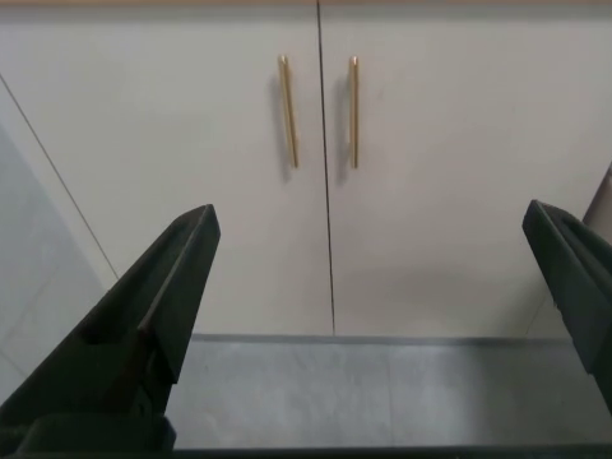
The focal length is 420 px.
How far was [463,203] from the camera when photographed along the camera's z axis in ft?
2.07

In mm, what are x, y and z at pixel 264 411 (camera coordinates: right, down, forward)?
(-93, 413, 933)

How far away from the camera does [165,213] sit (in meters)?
0.70

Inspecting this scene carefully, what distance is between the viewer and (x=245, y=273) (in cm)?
79.3

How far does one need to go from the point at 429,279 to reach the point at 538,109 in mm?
367

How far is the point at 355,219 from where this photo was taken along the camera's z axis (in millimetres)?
674

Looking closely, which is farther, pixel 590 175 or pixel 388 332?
pixel 388 332

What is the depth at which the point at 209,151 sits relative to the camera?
603 millimetres

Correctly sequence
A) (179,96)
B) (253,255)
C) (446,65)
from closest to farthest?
(446,65), (179,96), (253,255)

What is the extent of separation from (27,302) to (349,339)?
2.173 ft

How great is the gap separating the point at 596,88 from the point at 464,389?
702mm

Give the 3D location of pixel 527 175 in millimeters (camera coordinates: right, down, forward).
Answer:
(329, -81, 581)

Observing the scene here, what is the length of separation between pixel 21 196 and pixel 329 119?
48.3 centimetres

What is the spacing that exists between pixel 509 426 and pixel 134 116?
0.94 metres

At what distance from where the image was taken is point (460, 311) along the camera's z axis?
32.62 inches

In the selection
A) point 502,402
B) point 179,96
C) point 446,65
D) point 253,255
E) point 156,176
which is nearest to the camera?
point 446,65

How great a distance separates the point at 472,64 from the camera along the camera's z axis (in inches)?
18.78

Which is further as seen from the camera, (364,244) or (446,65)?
(364,244)

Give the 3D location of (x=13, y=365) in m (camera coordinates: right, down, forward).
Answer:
(-0.445, 0.208, 0.655)

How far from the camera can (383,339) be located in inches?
39.55

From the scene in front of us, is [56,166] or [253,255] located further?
[253,255]

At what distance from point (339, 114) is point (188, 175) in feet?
0.83

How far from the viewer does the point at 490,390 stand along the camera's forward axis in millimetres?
905
